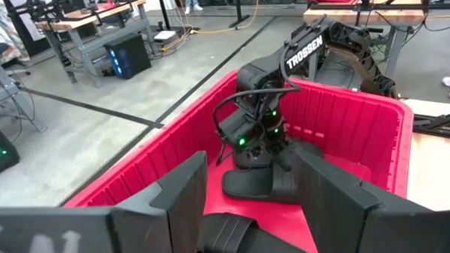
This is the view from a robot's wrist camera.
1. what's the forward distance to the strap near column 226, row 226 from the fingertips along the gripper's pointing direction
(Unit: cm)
Around 28.6 cm forward.
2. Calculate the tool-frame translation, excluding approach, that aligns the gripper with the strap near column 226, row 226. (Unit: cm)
Move the gripper 1.7 cm to the left and 30.9 cm down.
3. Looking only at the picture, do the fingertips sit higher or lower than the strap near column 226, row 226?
In the picture, the fingertips appear higher than the strap near column 226, row 226.
